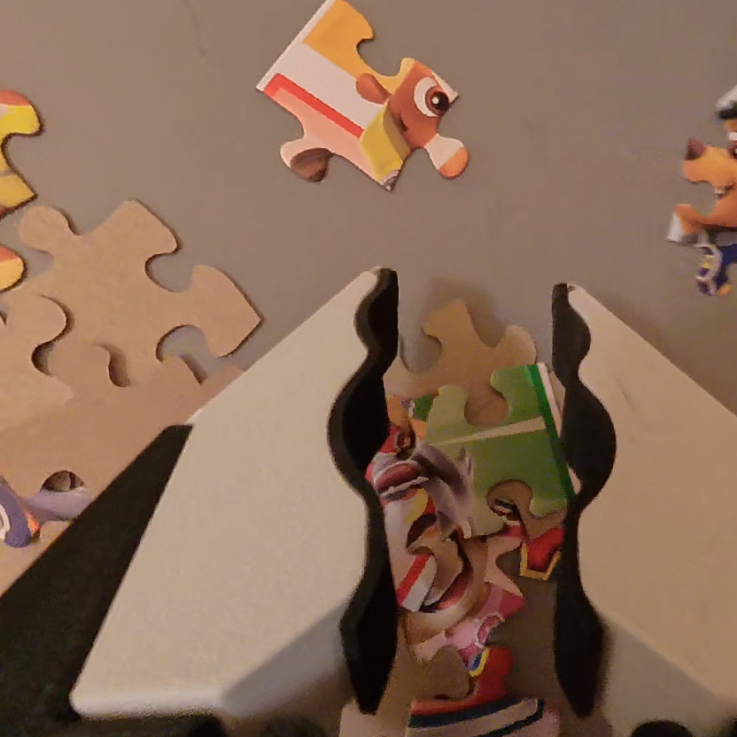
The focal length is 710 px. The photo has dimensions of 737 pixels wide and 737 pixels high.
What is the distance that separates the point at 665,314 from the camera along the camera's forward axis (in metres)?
0.188

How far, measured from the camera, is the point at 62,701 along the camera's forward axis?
0.226 ft

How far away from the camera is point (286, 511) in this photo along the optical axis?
8.5 cm

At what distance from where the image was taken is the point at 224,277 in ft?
0.554

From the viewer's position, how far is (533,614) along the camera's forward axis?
0.174m

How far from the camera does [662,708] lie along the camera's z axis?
64 mm

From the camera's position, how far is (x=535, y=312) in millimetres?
181

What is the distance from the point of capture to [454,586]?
0.170 meters

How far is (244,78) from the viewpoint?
17.5cm
